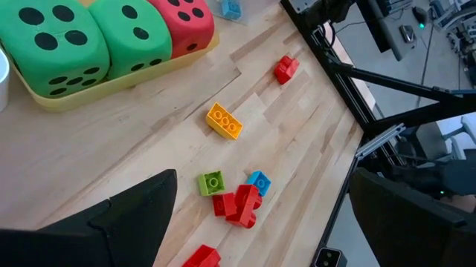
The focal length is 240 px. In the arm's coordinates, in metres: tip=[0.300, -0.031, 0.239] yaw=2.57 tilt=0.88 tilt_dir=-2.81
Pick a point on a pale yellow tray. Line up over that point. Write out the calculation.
Pale yellow tray: at (111, 84)
Spot straight below the gripper: (129, 199)
Error right in the image ≈ -0.045 m
Error up in the image ≈ 0.134 m
Image right, in the arm's axes = (cos(yaw), sin(yaw)) = (cos(2.57), sin(2.57)) = (-0.841, 0.541)
Image up, in the arm's axes = (-sin(yaw), cos(yaw)) = (-0.541, -0.841)
Move = error right · image right + error up · image up = -0.045 · (-0.841, 0.541) + 0.134 · (-0.541, -0.841) = (-0.035, -0.137) m
New position = tip + move = (0.300, -0.031) + (-0.035, -0.137) = (0.265, -0.168) m
Length of the move = √((-0.035)² + (-0.137)²) = 0.141 m
Lined up before moving (within 0.02 m)? 0.141 ≥ 0.02, so no
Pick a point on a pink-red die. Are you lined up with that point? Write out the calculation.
Pink-red die: at (182, 21)
Spot straight below the gripper: (129, 199)
Error right in the image ≈ 0.016 m
Error up in the image ≈ 0.219 m
Image right, in the arm's axes = (cos(yaw), sin(yaw)) = (cos(2.57), sin(2.57)) = (-0.841, 0.541)
Image up, in the arm's axes = (-sin(yaw), cos(yaw)) = (-0.541, -0.841)
Move = error right · image right + error up · image up = 0.016 · (-0.841, 0.541) + 0.219 · (-0.541, -0.841) = (-0.132, -0.176) m
New position = tip + move = (0.300, -0.031) + (-0.132, -0.176) = (0.168, -0.207) m
Length of the move = √((-0.132)² + (-0.176)²) = 0.220 m
Lined up (within 0.02 m)? 0.220 ≥ 0.02, so no
